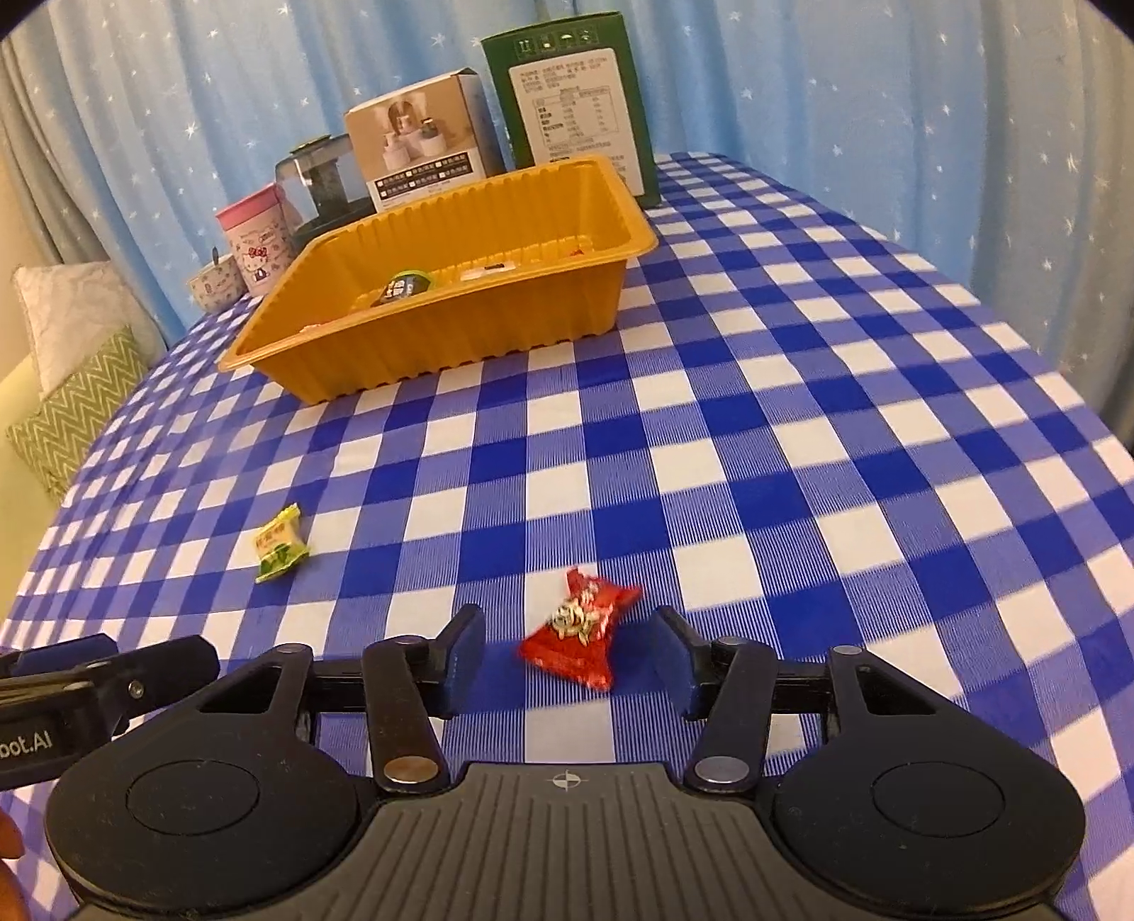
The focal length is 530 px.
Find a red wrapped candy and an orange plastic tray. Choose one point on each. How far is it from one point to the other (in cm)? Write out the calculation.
Red wrapped candy: pixel (580, 630), depth ≈ 16.0 cm
Orange plastic tray: pixel (454, 341), depth ≈ 29.8 cm
Gap across the image ≈ 14.8 cm
Depth gap = 29.8 − 16.0 = 13.8 cm
Total distance = √(gap across the image² + depth gap²) = √(14.8² + 13.8²) = 20.2 cm
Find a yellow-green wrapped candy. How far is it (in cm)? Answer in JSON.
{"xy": [278, 545], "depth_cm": 22.4}
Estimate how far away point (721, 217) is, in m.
0.41
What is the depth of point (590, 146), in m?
0.41
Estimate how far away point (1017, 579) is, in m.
0.14
